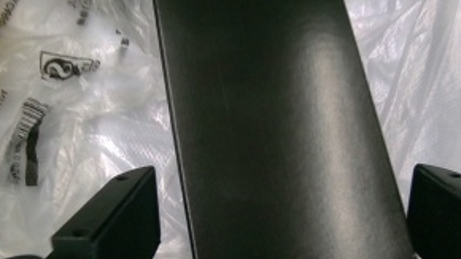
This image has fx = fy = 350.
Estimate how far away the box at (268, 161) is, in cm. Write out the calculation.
True size ≈ 4.5 cm
Edges: (179, 176), (383, 142)
Size in the image = sqrt((383 - 179)^2 + (176 - 142)^2) = 207 px
Distance = focal length * true size / size in the image = 350 * 4.5 / 207 = 7.6 cm
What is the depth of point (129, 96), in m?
0.133
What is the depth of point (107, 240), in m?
0.063
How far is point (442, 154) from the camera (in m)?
0.130
